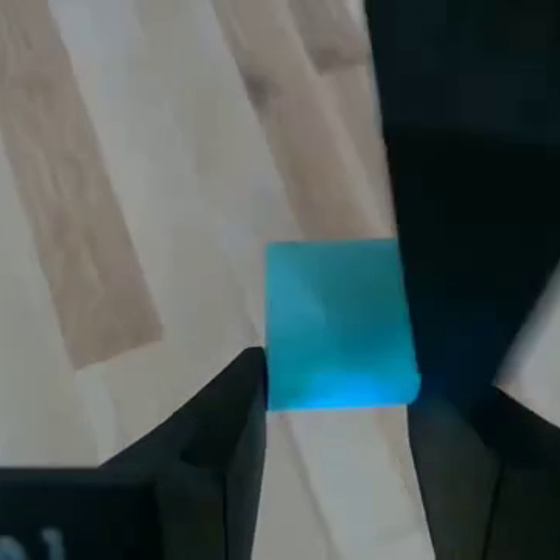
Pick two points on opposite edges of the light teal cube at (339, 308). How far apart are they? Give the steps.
Actual span ≈ 3.5 cm
Opposite edges: (336, 242), (344, 408)
Span in pixels = √((344 − 336)² + (408 − 242)²) = 166 px
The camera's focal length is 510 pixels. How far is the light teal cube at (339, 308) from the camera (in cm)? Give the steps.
Distance = focal length × actual span / span in pixels = 510 × 3.5 / 166 = 10.8 cm
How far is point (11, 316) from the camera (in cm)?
24.9
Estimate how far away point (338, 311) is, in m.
0.10
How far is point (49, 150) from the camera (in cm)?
26.8
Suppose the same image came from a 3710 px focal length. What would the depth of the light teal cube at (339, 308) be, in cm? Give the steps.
Distance = focal length × actual span / span in pixels = 3710 × 3.5 / 166 = 78.2 cm
